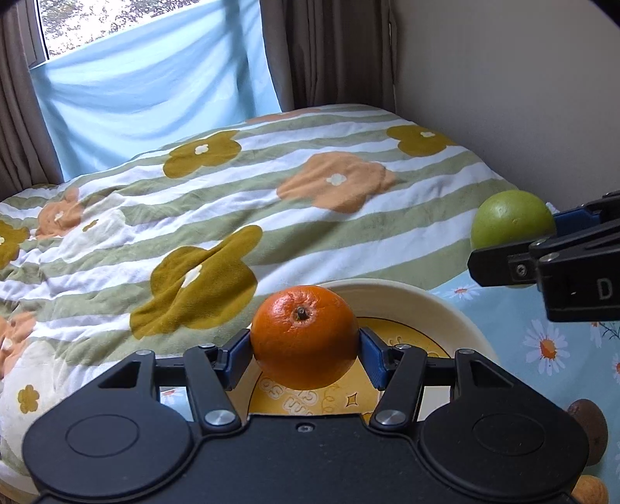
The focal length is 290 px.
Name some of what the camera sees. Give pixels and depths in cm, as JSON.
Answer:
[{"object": "light blue daisy-print cloth", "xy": [542, 341], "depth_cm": 19.6}, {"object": "green fruit", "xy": [511, 221], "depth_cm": 10.9}, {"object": "cream bowl", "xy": [433, 306], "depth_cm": 20.1}]

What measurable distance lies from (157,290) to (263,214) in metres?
0.278

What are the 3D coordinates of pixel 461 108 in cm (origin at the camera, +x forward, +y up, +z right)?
(82.3, 58.5, 57.3)

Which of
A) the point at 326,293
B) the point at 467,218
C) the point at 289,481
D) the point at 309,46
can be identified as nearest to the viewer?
the point at 289,481

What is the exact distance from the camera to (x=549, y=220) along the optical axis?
0.103m

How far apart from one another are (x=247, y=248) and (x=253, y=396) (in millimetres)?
363

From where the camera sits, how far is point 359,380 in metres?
0.195

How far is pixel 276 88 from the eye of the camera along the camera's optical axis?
1132 millimetres

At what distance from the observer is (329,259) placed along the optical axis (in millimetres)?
522

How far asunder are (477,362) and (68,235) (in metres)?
0.997

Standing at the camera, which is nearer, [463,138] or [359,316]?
[359,316]

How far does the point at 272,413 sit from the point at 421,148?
83.5 cm

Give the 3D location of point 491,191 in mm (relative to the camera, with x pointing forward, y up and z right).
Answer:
(576, 187, 452)

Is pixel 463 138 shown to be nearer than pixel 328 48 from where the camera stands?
Yes

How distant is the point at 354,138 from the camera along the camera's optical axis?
33.01 inches

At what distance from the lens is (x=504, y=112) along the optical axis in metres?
0.655

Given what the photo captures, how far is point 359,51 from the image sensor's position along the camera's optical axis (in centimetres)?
101.5

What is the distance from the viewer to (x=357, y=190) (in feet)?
2.097
